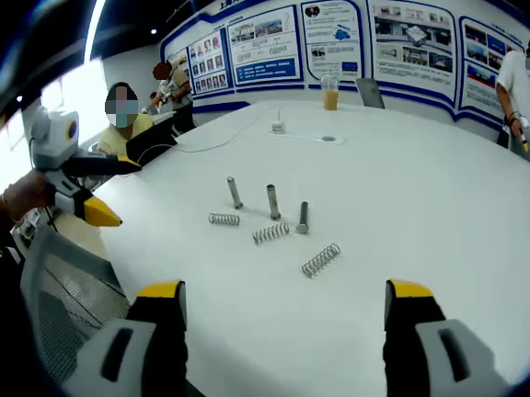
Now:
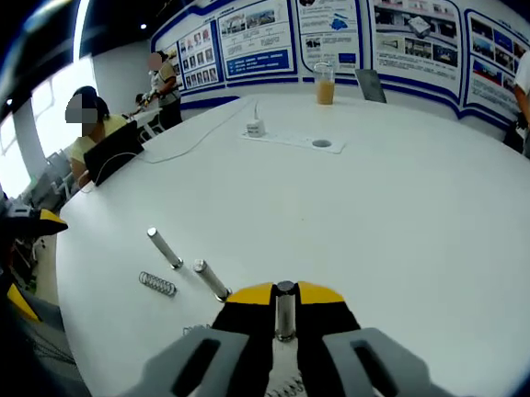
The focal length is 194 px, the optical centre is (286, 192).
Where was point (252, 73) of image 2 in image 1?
[261, 79]
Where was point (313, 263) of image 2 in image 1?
[328, 199]
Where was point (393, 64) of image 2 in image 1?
[392, 72]
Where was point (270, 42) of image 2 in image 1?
[278, 51]
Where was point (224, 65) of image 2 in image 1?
[233, 72]
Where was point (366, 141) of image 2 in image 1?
[362, 137]
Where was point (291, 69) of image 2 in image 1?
[297, 76]
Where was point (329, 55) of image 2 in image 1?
[333, 64]
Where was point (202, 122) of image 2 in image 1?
[231, 121]
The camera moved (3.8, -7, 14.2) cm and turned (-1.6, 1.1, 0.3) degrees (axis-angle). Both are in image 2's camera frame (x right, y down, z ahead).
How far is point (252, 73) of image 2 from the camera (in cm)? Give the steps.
Match in image 1: (261, 79)
Lens distortion: too large to triangulate
Estimated depth ≈ 222.2 cm
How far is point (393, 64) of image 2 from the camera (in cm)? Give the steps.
Match in image 1: (392, 72)
Lens distortion: too large to triangulate
Estimated depth ≈ 136.6 cm
